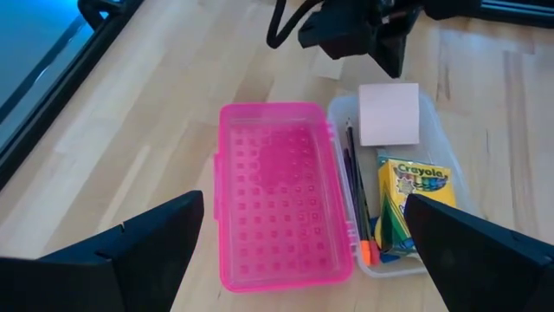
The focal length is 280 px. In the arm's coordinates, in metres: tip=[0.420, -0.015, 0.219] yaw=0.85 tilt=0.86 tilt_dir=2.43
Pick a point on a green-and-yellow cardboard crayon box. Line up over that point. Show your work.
Green-and-yellow cardboard crayon box: pixel (407, 177)
Where the gripper would land: (291, 276)
Offset right in the picture: about 0.125 m
Offset up in the picture: about 0.094 m
Picture right, in the arm's axes = (cos(yaw), sin(yaw)) = (cos(0.85), sin(0.85)) = (0.660, 0.751)
Picture up, in the arm's axes = (-sin(yaw), cos(yaw)) = (-0.751, 0.660)
Move = offset right * picture right + offset up * picture up = 0.125 * (0.660, 0.751) + 0.094 * (-0.751, 0.660) = (0.012, 0.156) m
Goal = tip + move = (0.420, -0.015) + (0.012, 0.156) = (0.432, 0.141) m
Distance to move = sqrt(0.012^2 + 0.156^2) = 0.156 m
Lined up to begin with (within 0.02 m)? 0.156 >= 0.02, so no
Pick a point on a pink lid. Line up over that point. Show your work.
Pink lid: pixel (280, 204)
Where the gripper would land: (291, 276)
Offset right in the picture: about -0.012 m
Offset up in the picture: about 0.080 m
Picture right, in the arm's axes = (cos(yaw), sin(yaw)) = (cos(0.85), sin(0.85)) = (0.660, 0.751)
Picture up, in the arm's axes = (-sin(yaw), cos(yaw)) = (-0.751, 0.660)
Move = offset right * picture right + offset up * picture up = -0.012 * (0.660, 0.751) + 0.080 * (-0.751, 0.660) = (-0.068, 0.044) m
Goal = tip + move = (0.420, -0.015) + (-0.068, 0.044) = (0.352, 0.029) m
Distance to move = sqrt((-0.068)^2 + 0.044^2) = 0.081 m
Lined up to begin with (within 0.02 m)? 0.081 >= 0.02, so no
